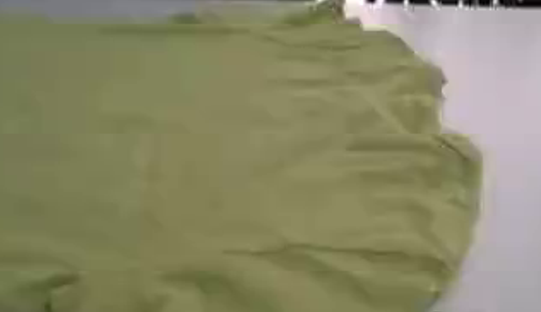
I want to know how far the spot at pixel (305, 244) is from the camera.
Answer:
30.5 centimetres
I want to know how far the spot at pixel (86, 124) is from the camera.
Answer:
42.9 centimetres
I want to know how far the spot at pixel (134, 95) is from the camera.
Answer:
47.0 centimetres
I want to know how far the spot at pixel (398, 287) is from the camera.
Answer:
27.3 centimetres
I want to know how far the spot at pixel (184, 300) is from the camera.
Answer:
27.2 centimetres
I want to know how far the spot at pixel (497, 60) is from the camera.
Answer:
52.8 centimetres
